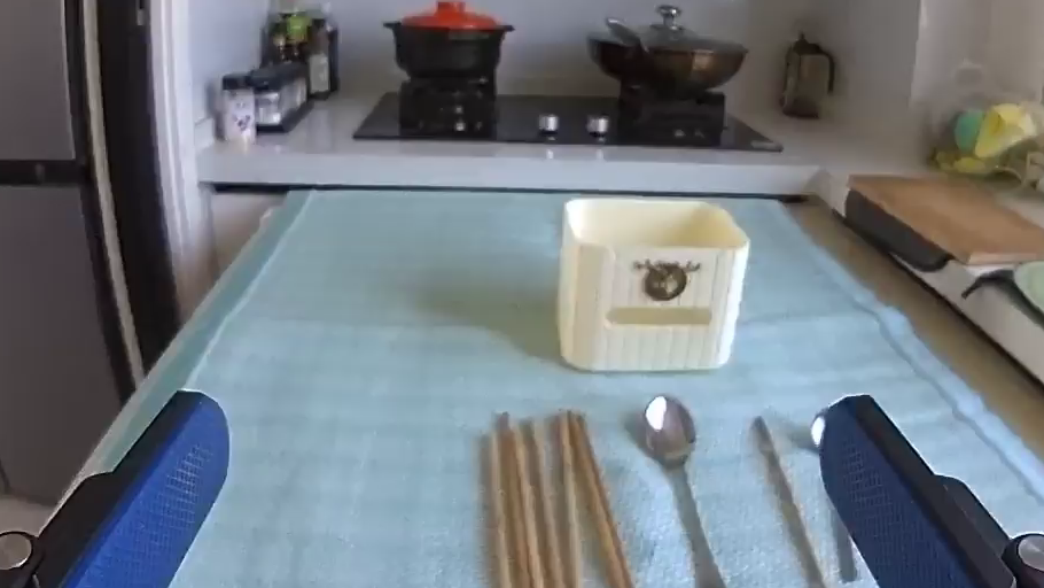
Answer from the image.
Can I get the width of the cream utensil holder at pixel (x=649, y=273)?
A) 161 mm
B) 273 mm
A) 161 mm
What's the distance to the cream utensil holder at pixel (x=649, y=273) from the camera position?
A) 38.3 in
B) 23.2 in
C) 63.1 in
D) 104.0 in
B) 23.2 in
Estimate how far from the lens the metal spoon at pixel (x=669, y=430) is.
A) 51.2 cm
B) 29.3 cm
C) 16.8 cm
A) 51.2 cm
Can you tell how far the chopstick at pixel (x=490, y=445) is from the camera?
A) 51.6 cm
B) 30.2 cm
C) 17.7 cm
A) 51.6 cm
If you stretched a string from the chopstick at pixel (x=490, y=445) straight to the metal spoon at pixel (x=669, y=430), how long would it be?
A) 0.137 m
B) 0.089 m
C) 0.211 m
A) 0.137 m
